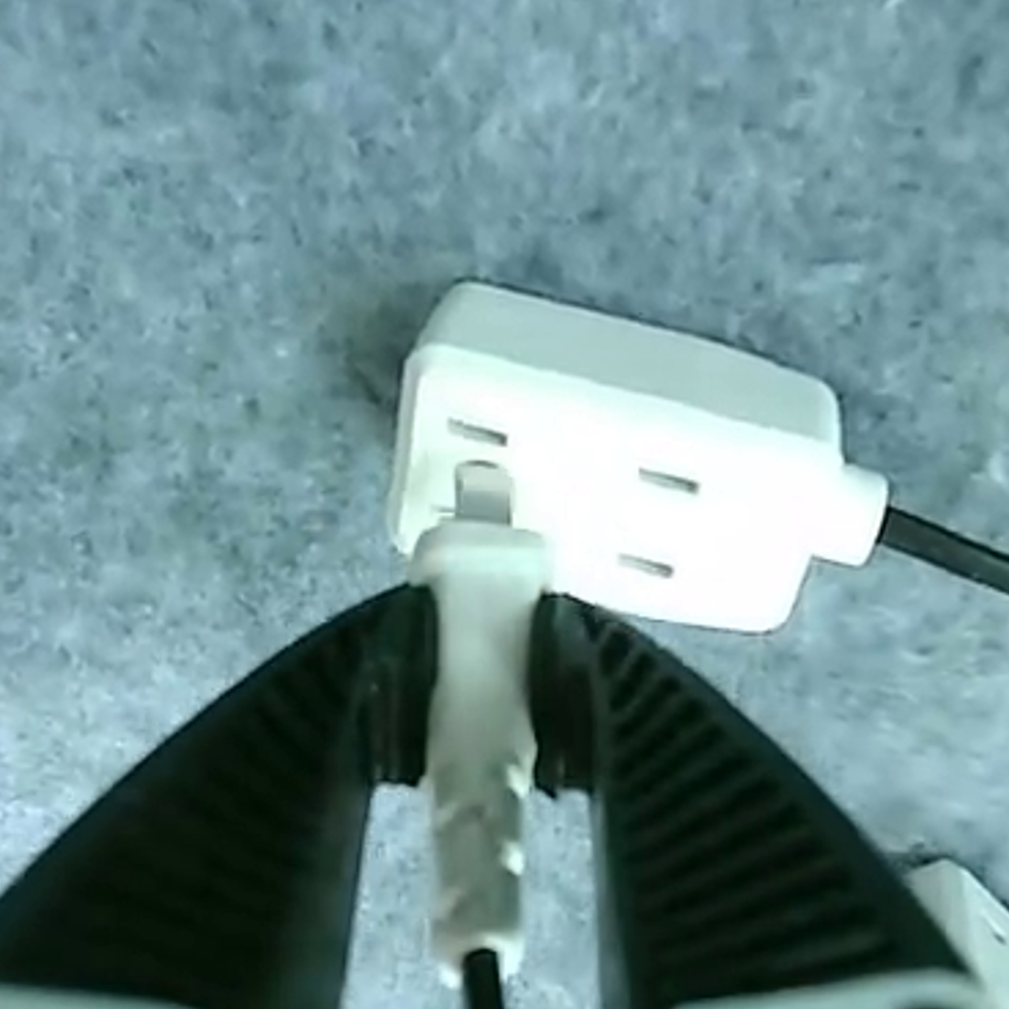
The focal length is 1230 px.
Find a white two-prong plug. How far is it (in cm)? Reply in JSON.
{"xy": [478, 736], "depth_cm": 12.0}
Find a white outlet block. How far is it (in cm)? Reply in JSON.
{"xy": [634, 467], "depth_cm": 13.7}
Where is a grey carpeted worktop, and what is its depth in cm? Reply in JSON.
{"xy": [42, 75], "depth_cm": 14.4}
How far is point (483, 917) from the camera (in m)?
0.11
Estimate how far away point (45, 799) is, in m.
0.19
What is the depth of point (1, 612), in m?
0.18
